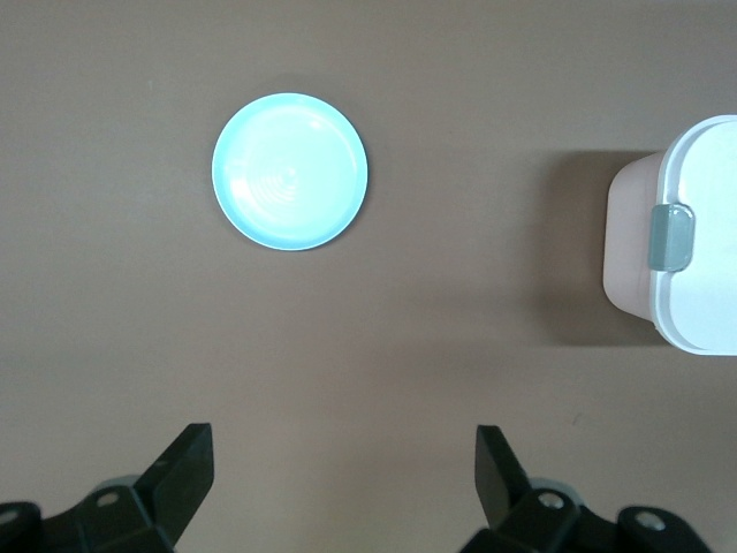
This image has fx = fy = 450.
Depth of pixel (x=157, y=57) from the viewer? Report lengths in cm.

It's about 52.8 centimeters away.

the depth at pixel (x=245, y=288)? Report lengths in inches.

It's roughly 22.2 inches from the lens.

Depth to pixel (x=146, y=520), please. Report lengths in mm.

Estimated at 94 millimeters.

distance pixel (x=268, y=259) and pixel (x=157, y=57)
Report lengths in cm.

~27.4 centimeters

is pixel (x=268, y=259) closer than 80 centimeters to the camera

yep

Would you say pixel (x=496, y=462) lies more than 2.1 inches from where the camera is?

yep

